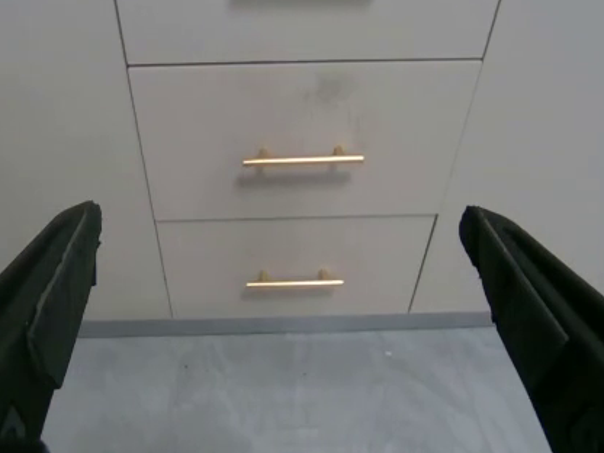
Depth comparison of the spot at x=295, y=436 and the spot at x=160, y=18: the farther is the spot at x=295, y=436.
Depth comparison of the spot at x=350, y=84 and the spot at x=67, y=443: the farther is the spot at x=67, y=443.
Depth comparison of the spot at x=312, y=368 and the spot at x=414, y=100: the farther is the spot at x=312, y=368.
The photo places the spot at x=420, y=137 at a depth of 66.0 centimeters.
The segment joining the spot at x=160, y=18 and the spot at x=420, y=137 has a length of 36.4 centimeters.
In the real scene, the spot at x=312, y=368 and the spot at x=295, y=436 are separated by 12.4 centimeters, point to point.
